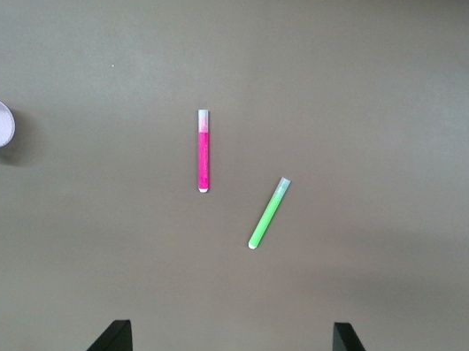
(1) In 'from the camera, the green pen at (280, 189) is on the ___ of the magenta pen at (202, 114)', which option is incorrect, right or left?
Solution: left
(2) To push the green pen at (280, 189) away from the magenta pen at (202, 114), which side of the green pen at (280, 189) does my hand go on, left or right, from the camera's view?
Solution: left
